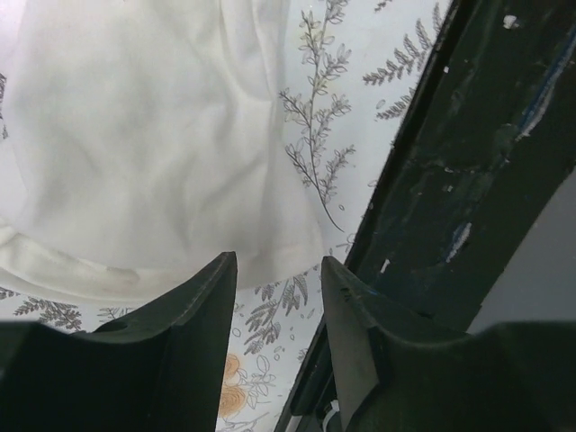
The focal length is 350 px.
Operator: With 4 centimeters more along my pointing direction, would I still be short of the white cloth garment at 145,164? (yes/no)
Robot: No.
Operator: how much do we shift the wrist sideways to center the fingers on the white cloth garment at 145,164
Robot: Left 0.050 meters.
